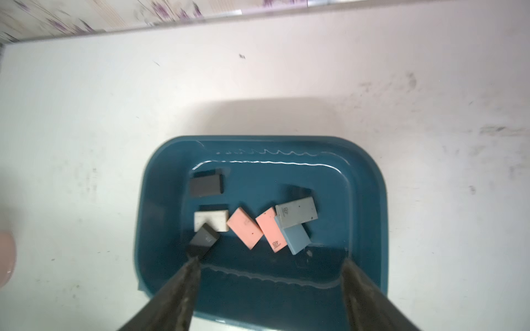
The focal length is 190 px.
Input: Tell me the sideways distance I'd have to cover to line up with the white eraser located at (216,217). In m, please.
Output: Left by 0.066 m
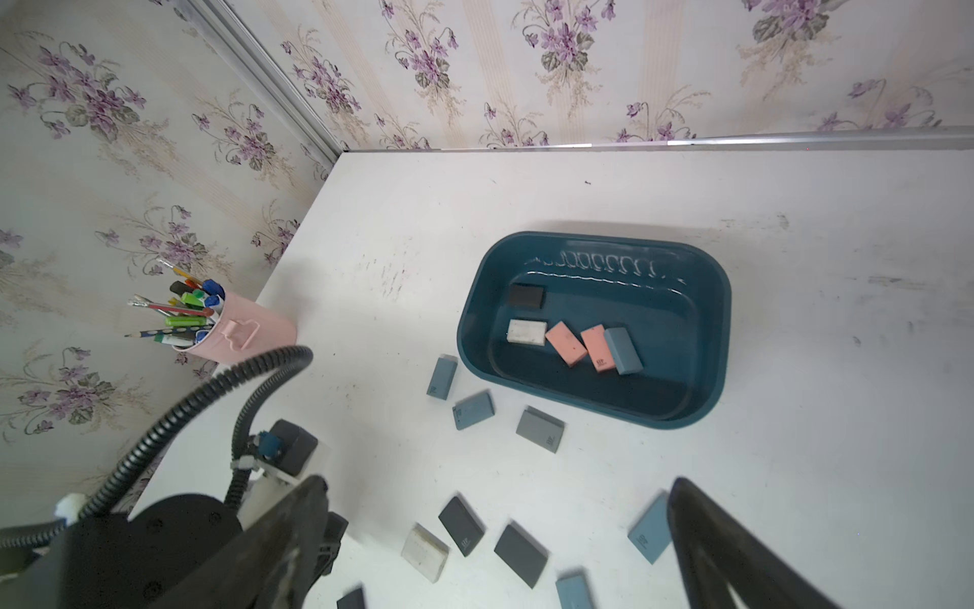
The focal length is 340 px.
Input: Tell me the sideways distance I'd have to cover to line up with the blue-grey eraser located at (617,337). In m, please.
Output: Right by 0.128 m
